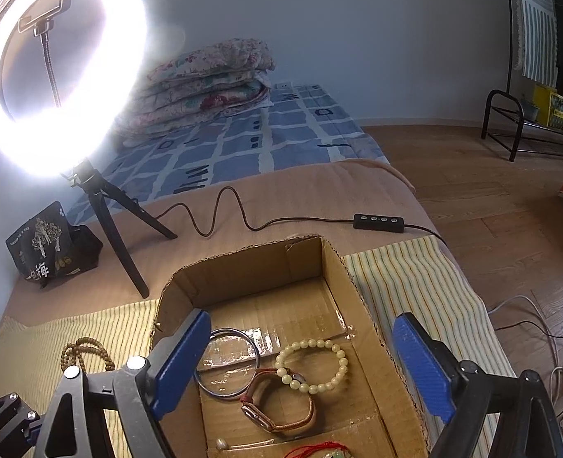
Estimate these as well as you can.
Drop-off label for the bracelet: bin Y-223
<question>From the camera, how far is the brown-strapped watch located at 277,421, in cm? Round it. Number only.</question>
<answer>17</answer>
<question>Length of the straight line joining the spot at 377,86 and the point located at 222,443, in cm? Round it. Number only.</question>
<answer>171</answer>
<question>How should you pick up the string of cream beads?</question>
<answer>Grip it gently by a few beads and lift slowly so the string isn't strained.</answer>
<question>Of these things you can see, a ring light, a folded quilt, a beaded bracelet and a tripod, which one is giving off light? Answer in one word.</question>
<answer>Light</answer>
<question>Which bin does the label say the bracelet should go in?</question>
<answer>The bracelet should go in bin Y-223.</answer>
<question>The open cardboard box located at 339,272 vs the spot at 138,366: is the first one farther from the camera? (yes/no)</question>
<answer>yes</answer>
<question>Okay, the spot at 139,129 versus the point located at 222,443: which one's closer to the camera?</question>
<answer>point located at 222,443</answer>
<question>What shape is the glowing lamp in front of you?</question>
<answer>A round ring</answer>
